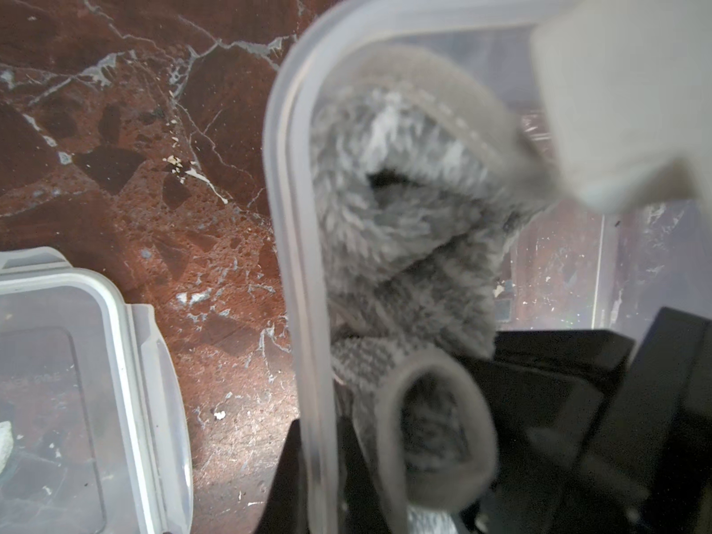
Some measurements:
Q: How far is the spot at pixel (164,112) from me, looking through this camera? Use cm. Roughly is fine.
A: The camera is 16 cm from the spot at pixel (164,112).
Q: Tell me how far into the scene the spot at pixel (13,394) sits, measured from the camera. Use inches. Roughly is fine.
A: The depth is 6 in.
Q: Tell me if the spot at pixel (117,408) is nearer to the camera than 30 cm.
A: yes
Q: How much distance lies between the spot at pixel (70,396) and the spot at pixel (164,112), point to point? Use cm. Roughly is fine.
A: The distance is about 16 cm.
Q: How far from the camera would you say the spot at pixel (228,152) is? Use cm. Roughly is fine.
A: It's roughly 17 cm from the lens.
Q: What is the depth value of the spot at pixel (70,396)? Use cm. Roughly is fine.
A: Somewhere near 15 cm.
